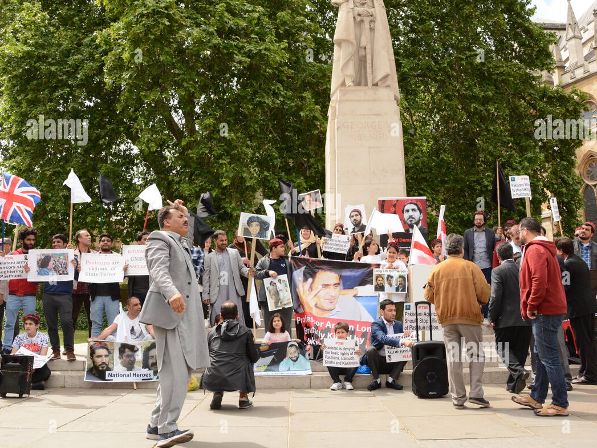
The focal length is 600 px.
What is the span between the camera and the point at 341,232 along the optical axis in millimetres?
11852

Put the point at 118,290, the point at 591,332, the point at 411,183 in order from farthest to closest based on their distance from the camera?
the point at 411,183 → the point at 118,290 → the point at 591,332

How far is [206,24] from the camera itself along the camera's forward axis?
19.1 metres

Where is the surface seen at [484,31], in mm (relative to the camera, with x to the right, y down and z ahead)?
(7761, -8018, 24888)

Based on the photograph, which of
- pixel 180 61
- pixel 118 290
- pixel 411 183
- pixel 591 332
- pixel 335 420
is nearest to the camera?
pixel 335 420

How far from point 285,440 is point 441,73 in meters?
21.0

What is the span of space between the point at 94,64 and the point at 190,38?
3954mm

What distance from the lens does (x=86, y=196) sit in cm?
1212

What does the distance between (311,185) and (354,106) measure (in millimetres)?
7195

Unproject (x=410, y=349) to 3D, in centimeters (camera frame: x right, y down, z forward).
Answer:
(163, 183, 867)

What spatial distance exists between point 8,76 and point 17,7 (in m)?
3.45

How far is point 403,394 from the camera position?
8125 mm

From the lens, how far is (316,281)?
32.5ft

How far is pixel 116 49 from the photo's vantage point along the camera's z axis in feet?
62.5

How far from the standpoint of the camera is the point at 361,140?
15.0 meters

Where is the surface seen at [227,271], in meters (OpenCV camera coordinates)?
(-1.20, 0.80, 10.06)

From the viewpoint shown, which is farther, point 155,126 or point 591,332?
point 155,126

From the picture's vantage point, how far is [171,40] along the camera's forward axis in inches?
747

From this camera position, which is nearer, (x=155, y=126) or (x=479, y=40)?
(x=155, y=126)

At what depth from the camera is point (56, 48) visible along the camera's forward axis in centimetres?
2088

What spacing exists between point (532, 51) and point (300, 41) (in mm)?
10122

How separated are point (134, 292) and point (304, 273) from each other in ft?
9.31

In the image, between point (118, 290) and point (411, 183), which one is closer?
point (118, 290)
